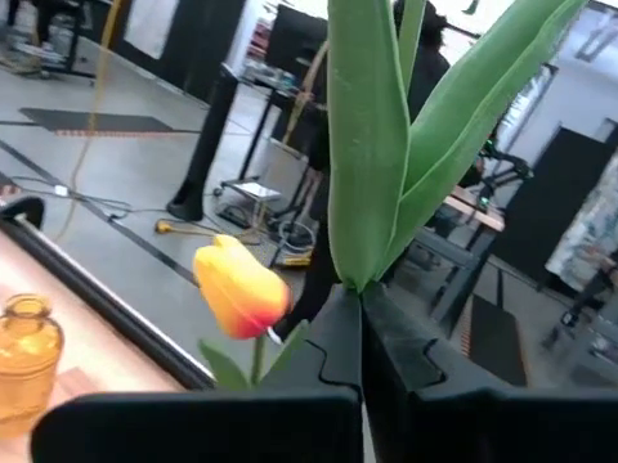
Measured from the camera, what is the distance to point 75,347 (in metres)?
0.492

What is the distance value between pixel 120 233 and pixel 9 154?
1.110 metres

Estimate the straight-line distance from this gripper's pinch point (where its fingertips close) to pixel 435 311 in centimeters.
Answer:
314.9

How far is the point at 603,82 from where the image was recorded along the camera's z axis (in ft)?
14.332

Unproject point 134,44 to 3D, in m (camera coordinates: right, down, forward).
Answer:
(-2.448, -2.632, 5.907)

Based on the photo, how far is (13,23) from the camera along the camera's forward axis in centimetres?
485.5

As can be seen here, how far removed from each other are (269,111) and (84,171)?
1.509 meters

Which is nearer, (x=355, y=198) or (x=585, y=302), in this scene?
(x=355, y=198)

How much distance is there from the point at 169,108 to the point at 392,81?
19.064ft

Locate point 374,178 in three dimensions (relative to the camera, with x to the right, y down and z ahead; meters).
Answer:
(0.015, -0.013, 0.099)

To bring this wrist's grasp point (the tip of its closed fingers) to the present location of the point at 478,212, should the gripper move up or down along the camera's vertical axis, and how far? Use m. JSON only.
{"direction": "up", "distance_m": 0.139}

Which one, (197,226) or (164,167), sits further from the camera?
(164,167)

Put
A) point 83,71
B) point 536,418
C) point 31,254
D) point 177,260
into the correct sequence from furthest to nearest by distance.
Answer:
point 83,71 > point 177,260 > point 31,254 > point 536,418

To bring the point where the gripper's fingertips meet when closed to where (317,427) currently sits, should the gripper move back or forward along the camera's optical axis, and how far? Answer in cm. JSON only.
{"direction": "back", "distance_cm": 7.4}

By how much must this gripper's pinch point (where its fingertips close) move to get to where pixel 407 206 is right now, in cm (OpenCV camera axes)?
(1.3, -2.6, 0.1)

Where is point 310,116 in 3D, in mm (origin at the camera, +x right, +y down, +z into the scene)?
(16, -810, 2950)

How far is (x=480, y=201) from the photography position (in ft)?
9.724

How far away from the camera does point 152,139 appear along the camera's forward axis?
4194mm

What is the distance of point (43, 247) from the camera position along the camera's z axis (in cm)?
61.5

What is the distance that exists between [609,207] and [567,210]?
0.415 m

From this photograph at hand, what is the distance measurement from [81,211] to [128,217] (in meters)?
0.265

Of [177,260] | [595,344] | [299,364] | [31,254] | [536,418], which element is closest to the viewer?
[536,418]

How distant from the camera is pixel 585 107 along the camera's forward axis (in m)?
4.472

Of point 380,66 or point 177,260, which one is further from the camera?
point 177,260

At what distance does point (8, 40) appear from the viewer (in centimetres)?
462.5

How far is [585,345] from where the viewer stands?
2.845m

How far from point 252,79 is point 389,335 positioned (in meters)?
3.481
